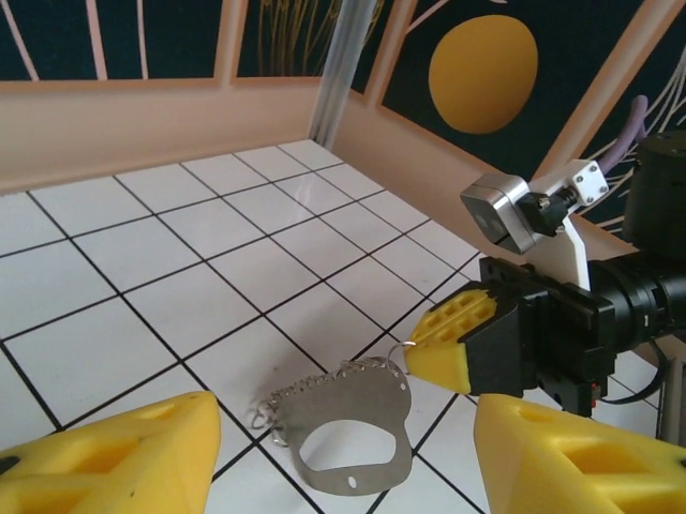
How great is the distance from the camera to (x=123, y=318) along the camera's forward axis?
0.39 metres

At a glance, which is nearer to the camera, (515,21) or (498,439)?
(498,439)

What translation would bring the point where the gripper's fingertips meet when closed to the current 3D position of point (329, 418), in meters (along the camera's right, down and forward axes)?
(-0.011, 0.103, 0.271)

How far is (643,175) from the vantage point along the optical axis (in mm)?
241

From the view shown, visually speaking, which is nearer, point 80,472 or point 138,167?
point 80,472

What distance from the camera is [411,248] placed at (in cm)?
63.9

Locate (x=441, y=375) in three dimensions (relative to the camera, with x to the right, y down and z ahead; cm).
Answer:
(5.8, 6.7, 24.4)

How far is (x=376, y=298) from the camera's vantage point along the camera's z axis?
52.5 centimetres

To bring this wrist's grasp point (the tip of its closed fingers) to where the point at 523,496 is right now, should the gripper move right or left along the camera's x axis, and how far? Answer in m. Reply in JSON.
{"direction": "right", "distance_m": 0.030}

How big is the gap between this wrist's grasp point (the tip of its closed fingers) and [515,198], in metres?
0.18

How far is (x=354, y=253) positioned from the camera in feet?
1.92

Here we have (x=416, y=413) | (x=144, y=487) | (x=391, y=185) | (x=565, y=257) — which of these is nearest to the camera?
(x=144, y=487)

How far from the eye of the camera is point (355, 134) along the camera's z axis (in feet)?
2.81

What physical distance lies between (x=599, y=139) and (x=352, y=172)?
39.4 centimetres

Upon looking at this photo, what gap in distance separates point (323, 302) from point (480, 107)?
1.443 feet

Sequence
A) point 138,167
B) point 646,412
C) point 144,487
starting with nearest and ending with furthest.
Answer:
point 144,487 < point 646,412 < point 138,167

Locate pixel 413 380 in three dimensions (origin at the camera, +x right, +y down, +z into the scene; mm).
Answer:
(75, 126, 440)

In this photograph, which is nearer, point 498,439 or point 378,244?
point 498,439

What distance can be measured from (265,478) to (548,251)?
0.849 ft

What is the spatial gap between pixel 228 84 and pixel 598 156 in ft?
1.86

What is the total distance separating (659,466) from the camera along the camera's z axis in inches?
2.44

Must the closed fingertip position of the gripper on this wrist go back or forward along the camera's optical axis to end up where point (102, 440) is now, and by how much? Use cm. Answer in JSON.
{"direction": "back", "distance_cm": 2.2}

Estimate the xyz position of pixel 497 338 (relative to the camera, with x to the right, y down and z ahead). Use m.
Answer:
(0.087, 0.044, 0.235)

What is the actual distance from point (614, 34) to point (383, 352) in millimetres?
521

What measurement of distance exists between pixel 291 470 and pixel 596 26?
660 millimetres

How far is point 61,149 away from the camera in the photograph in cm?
52.2

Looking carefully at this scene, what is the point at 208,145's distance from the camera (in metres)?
0.69
